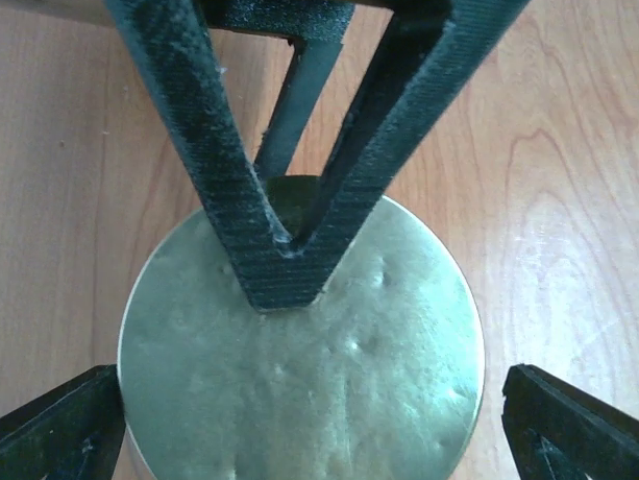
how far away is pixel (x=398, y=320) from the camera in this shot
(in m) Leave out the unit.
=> 0.086
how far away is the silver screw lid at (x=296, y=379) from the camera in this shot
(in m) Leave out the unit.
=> 0.083
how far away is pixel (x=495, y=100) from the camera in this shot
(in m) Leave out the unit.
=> 0.190
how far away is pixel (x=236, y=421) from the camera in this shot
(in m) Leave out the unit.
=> 0.081
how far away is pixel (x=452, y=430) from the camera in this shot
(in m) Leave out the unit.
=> 0.080
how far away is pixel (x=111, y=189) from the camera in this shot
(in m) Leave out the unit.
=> 0.181
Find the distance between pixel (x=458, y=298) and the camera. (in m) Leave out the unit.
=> 0.087
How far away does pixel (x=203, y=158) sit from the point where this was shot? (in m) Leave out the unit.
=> 0.062
